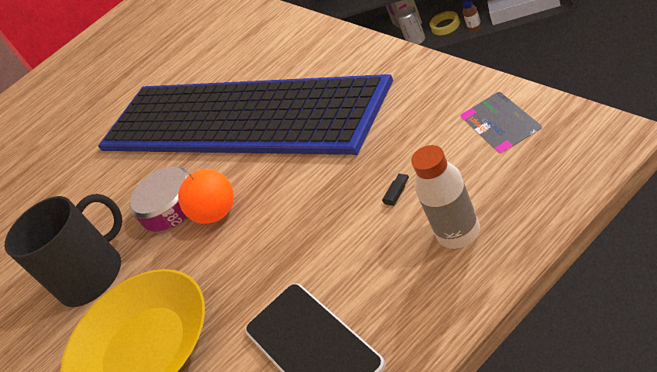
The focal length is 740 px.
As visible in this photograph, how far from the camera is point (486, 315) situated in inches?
25.58

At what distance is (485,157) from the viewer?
781 mm

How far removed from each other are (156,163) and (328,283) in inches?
14.98

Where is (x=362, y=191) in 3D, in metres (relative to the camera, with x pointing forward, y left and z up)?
(0.819, -0.038, -0.006)

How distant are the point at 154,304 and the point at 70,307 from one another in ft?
0.430

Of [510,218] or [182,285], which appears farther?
[182,285]

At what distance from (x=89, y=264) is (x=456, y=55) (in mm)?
1764

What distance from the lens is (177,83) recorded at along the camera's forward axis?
1.143 metres

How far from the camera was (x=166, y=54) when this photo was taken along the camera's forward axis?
1.222m

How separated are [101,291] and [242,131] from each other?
0.265 metres

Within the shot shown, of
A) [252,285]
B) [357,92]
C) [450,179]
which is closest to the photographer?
[450,179]

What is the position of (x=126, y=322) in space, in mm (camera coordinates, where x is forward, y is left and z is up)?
(815, 223, -151)

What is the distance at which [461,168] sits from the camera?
2.573ft

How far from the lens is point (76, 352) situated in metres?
0.792

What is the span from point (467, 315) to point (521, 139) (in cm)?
21.8

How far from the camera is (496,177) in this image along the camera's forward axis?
75.6 centimetres

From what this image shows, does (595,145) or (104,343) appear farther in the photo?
(104,343)

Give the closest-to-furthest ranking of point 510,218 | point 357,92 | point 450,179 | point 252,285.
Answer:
1. point 450,179
2. point 510,218
3. point 252,285
4. point 357,92

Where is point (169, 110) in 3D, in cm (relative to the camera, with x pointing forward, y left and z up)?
(106.3, 23.0, 10.9)

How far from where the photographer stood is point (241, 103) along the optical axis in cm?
100.3

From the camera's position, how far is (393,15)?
2568 mm

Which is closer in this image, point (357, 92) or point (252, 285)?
point (252, 285)

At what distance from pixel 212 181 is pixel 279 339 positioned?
0.729ft
